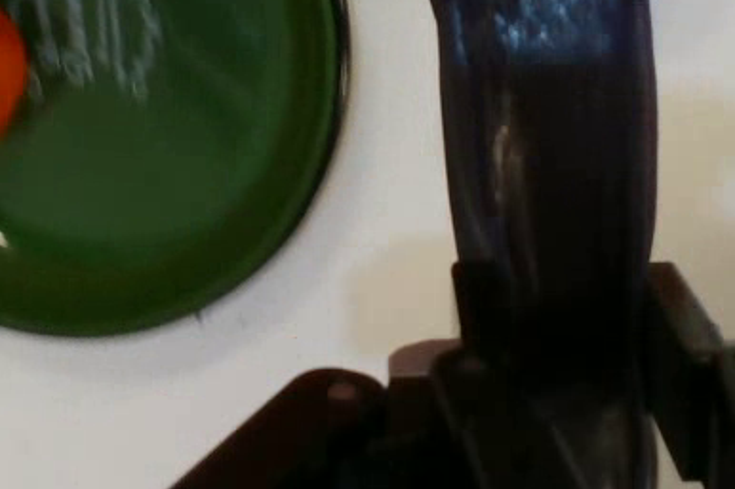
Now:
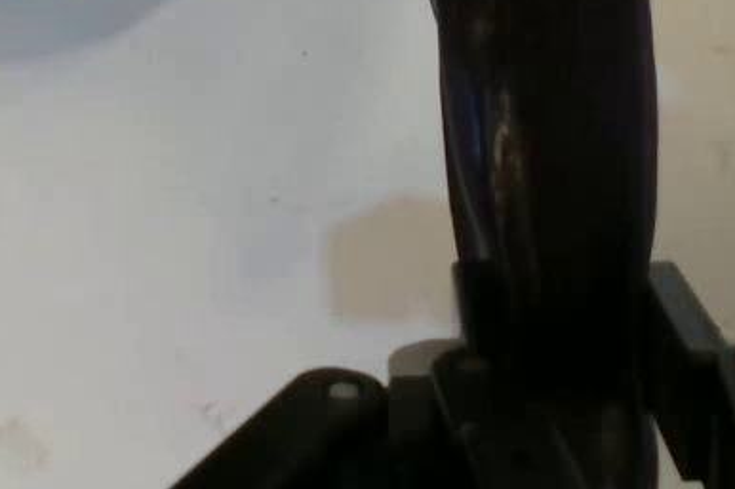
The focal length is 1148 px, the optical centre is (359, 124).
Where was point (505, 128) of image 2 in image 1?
moved
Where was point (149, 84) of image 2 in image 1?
[205, 415]
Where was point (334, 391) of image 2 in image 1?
on the gripper
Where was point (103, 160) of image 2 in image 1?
[160, 465]
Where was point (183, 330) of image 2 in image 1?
out of view
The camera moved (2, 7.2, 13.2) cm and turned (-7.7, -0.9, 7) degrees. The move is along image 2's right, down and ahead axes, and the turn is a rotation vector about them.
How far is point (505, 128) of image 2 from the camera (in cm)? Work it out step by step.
In image 1: it moved, so can't triangulate
Estimated depth ≈ 16.5 cm
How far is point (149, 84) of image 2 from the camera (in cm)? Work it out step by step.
In image 1: (205, 415)
Lens distortion: small
Without the rotation = (205, 415) rotated by (7.7, 0.9, -7) degrees = (253, 270)
Shift in y = 270 - 84 = 186 px
Pixels from centre = 270 - 124 = 146 px
Depth = (focal length * move down - pixels from centre * move ahead) / shift = (1148 * 7.2 - 146 * 13.2) / 186 = (8265.6 - 1927.2) / 186 = 6338.4 / 186 = 34.1 cm
